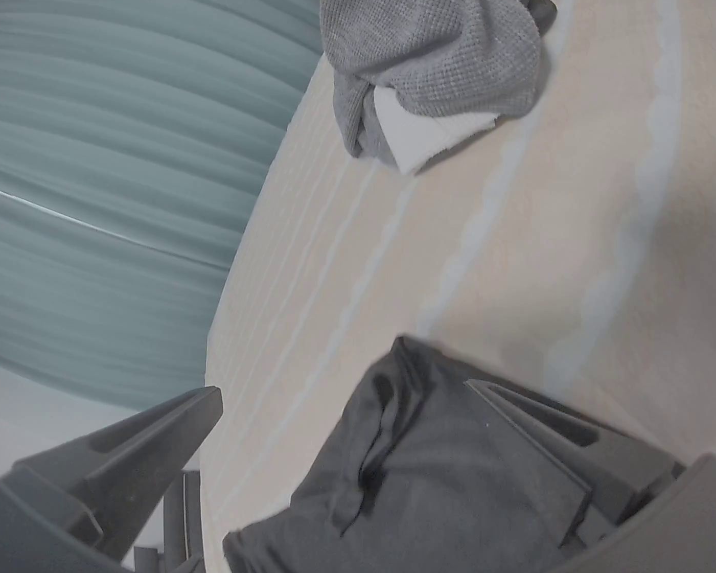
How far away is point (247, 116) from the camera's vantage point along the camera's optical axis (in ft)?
3.240

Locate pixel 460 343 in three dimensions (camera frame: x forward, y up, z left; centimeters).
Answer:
(13.7, -3.1, -5.4)

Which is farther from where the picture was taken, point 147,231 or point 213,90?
point 147,231

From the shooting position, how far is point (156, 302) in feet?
4.213

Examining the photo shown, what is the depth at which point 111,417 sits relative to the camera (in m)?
1.481

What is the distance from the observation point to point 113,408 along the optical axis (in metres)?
1.545

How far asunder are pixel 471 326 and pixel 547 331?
0.039 meters

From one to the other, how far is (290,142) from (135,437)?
817mm

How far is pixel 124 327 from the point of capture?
1276mm

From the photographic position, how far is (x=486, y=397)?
8.4cm

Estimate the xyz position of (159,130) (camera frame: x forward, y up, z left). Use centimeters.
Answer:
(85.8, 68.1, 88.5)

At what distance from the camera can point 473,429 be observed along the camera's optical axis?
4.42 inches

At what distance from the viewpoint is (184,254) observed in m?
1.215

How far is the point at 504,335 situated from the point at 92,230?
1658 mm

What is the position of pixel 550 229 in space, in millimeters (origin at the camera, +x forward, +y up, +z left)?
(107, 24, -90)

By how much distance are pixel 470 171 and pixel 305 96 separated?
85.8 centimetres

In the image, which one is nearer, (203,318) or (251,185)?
(251,185)

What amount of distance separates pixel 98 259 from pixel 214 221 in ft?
2.324

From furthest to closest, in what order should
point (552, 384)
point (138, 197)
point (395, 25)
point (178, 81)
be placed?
1. point (138, 197)
2. point (178, 81)
3. point (395, 25)
4. point (552, 384)

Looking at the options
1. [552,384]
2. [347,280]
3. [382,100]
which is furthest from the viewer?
[347,280]

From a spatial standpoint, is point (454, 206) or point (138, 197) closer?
point (454, 206)

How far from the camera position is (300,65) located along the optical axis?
0.945m

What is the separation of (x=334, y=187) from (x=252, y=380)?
1.103 feet
